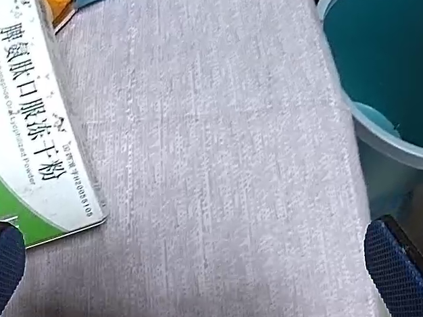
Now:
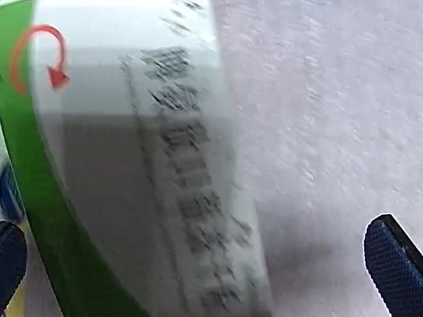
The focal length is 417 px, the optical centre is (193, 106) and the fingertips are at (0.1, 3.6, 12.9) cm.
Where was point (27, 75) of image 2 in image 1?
out of view
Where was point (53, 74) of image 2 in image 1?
out of view
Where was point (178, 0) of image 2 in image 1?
[17, 1]
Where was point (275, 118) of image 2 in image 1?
[106, 88]
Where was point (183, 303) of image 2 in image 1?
[28, 174]
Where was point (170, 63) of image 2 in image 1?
[13, 32]
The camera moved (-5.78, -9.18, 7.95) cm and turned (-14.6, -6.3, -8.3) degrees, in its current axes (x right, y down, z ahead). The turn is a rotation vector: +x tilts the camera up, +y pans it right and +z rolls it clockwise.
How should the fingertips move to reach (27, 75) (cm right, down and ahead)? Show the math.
Match in image 1: out of view, so can't triangulate
Depth by eye ≈ 11.7 cm
Right of the camera ≈ -4.9 cm
Down from the camera ≈ -0.9 cm
From the fingertips = (right, down, depth) - fingertips = (-4.9, -0.9, 11.7) - (0.1, 3.6, 12.9) = (-5.0, -4.5, -1.2) cm
Is that point where the fingertips would close? no
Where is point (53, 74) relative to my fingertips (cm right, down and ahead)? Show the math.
Match in image 1: out of view, so can't triangulate
Depth by eye ≈ 11.7 cm
Right of the camera ≈ -4.1 cm
Down from the camera ≈ -0.9 cm
From the fingertips = (right, down, depth) - fingertips = (-4.1, -0.9, 11.7) - (0.1, 3.6, 12.9) = (-4.2, -4.5, -1.2) cm
Is that point where the fingertips would close? no
